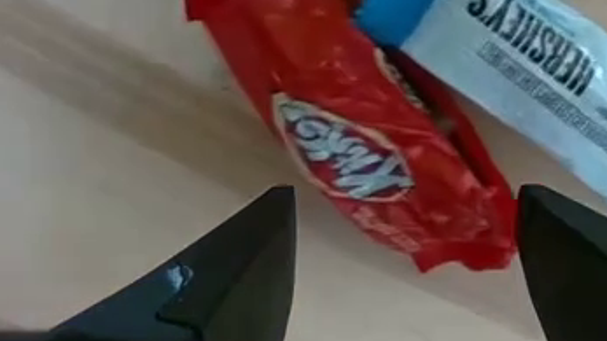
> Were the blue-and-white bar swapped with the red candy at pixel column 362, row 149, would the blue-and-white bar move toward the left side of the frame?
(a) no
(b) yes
(b)
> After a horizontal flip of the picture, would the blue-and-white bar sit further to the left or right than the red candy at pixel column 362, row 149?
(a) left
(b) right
(a)
